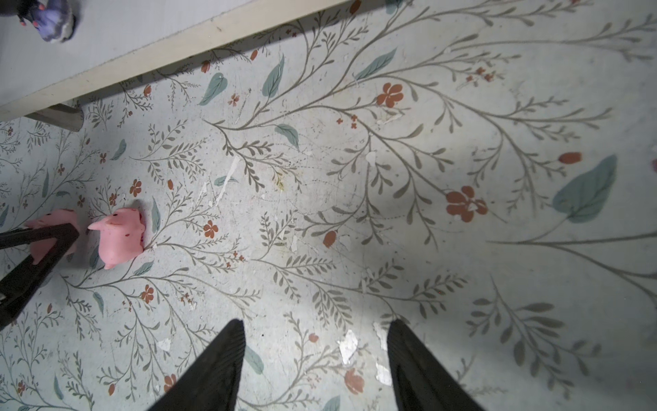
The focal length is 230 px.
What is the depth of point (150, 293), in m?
0.20
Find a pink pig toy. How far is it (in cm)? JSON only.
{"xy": [121, 228], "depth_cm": 19.7}
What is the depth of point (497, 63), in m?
0.13
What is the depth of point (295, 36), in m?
0.18
